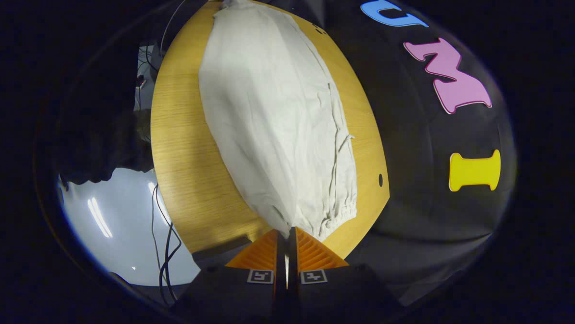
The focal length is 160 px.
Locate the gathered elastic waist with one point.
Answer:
[334,215]

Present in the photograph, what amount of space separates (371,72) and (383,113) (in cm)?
24.0

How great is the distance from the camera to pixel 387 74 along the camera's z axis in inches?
18.64

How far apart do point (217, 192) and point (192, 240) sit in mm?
70

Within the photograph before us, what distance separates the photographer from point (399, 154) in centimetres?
55.7

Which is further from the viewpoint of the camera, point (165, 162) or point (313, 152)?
point (313, 152)

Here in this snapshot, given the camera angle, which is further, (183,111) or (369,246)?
(369,246)

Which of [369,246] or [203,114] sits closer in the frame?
[203,114]

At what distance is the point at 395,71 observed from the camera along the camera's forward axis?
16.85 inches

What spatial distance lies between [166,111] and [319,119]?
0.814 ft

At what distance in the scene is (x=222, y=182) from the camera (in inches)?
6.26

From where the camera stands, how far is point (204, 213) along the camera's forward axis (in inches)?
5.50

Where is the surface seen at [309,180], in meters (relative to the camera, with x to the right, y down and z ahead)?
(0.034, 0.031, 0.232)

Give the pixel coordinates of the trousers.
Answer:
(274, 109)

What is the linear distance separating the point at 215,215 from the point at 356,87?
0.670m

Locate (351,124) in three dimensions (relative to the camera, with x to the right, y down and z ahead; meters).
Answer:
(0.175, -0.117, 0.386)

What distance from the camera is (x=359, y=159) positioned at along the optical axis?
38.3 cm

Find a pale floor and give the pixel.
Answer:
(115, 225)

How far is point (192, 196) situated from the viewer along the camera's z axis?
135mm

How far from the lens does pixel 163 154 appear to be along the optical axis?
120 mm
